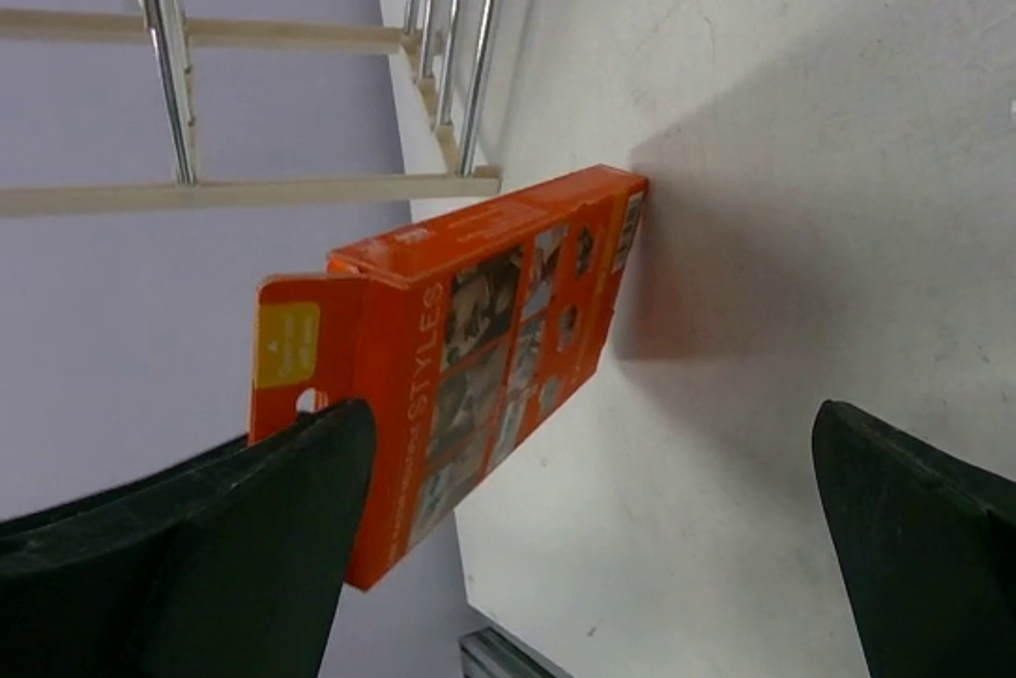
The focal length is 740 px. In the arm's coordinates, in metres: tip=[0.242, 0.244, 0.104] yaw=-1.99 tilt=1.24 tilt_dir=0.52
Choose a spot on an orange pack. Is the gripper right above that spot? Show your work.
Orange pack: pixel (463, 321)
Spot straight below the gripper: (946, 345)
Offset right in the picture: about -0.070 m
Offset up in the picture: about 0.000 m
Picture right, in the arm's axes = (cos(yaw), sin(yaw)) = (cos(-1.99), sin(-1.99)) = (-0.407, -0.913)
Picture up, in the arm's axes = (-sin(yaw), cos(yaw)) = (0.913, -0.407)
Move = offset right * picture right + offset up * picture up = -0.070 * (-0.407, -0.913) + 0.000 * (0.913, -0.407) = (0.028, 0.064) m
Goal = tip + move = (0.242, 0.244) + (0.028, 0.064) = (0.270, 0.308) m
Distance to move = sqrt(0.028^2 + 0.064^2) = 0.070 m
Lined up (within 0.02 m)? 0.070 >= 0.02, so no
